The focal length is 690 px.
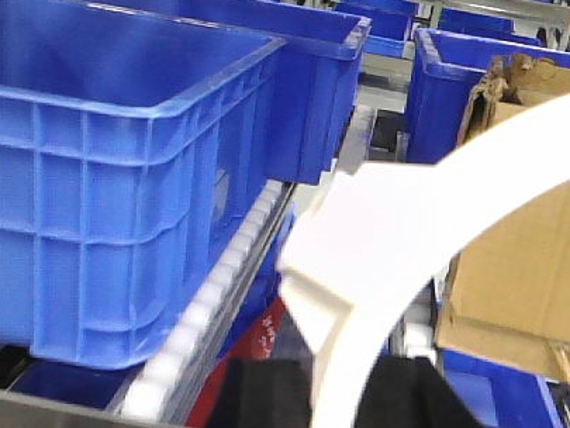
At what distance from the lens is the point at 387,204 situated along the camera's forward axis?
11.5 centimetres

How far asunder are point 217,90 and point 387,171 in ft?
1.264

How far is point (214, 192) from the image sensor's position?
56.5 cm

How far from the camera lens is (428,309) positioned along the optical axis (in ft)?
1.903

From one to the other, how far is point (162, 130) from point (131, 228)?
0.062m

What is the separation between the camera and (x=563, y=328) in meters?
0.484

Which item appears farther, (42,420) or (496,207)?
(42,420)

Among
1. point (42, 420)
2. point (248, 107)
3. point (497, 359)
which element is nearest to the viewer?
point (42, 420)

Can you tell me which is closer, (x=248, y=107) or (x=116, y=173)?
(x=116, y=173)

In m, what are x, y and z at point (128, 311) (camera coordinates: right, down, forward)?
(-0.098, 0.061, 0.444)

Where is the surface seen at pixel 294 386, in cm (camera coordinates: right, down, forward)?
(0.1, 2.5, 10.2)

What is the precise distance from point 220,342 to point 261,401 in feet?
1.557

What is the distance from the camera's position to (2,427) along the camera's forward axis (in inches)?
15.50

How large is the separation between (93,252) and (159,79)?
0.415 metres

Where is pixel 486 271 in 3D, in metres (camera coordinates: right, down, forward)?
(0.141, 0.040, 0.483)

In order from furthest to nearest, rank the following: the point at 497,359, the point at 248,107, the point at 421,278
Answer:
the point at 248,107, the point at 497,359, the point at 421,278

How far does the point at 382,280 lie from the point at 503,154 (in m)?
0.029

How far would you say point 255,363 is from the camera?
10.8cm

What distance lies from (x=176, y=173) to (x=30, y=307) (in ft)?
0.402

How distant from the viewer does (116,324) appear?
443 mm

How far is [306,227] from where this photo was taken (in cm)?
12.1

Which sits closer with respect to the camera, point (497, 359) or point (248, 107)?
point (497, 359)

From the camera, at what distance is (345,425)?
95 millimetres
